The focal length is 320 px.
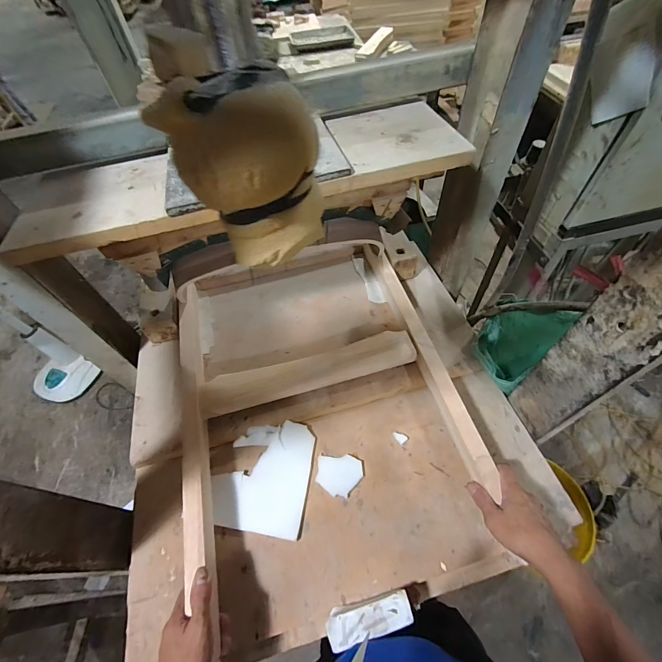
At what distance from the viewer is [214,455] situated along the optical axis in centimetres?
61.8

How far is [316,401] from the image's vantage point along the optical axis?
0.664 m

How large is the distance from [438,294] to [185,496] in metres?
0.681

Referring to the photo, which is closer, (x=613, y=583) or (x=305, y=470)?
(x=305, y=470)

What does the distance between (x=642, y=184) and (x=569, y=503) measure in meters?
0.707

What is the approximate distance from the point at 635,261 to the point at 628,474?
1471mm

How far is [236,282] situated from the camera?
87.3 centimetres

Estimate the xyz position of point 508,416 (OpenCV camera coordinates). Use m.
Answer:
(0.361, 0.173, 0.657)

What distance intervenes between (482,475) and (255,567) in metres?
0.403

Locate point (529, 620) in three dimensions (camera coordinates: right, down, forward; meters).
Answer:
(0.661, 0.963, 1.078)

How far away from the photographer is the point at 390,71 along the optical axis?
51.9 cm

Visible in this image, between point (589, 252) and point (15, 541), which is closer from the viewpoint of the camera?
point (15, 541)

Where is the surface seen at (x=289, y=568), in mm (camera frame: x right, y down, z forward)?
(-68, 389, 531)

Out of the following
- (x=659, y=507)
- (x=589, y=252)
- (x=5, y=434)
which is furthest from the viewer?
(x=5, y=434)

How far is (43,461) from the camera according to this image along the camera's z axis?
1501mm

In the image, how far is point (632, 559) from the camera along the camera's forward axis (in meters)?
1.161

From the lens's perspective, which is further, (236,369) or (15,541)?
(236,369)

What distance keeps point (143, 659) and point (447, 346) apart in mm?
738

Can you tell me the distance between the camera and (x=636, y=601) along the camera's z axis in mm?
1102

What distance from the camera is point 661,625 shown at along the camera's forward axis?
3.473 feet

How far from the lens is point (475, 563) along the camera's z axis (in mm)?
533

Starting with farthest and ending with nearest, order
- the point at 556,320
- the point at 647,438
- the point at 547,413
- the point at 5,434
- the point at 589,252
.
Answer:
the point at 5,434
the point at 647,438
the point at 589,252
the point at 556,320
the point at 547,413

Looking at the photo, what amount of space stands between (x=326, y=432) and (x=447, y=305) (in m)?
0.419
